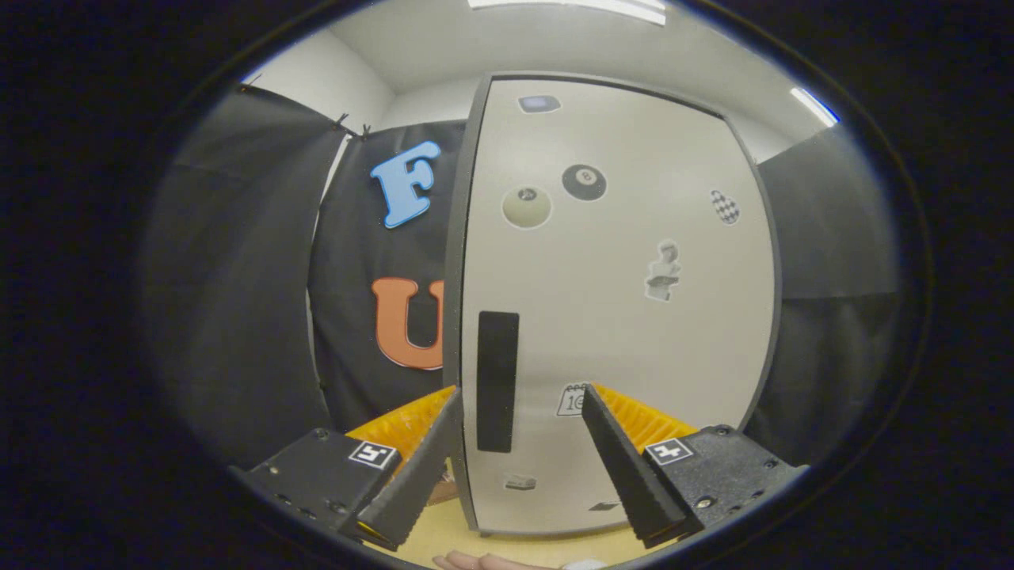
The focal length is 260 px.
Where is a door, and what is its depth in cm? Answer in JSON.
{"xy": [618, 317], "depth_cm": 20.7}
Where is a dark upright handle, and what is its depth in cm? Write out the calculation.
Position in the image: (498, 381)
Endpoints: (476, 380), (515, 382)
Apparent size = √((515 − 476)² + (382 − 380)²) = 39 px
Actual size ≈ 3.3 cm
Distance = focal length × actual size ÷ apparent size = 260 × 3.3 ÷ 39 = 22.0 cm
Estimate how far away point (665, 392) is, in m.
0.202
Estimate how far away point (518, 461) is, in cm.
20.4
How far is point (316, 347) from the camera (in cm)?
76.9
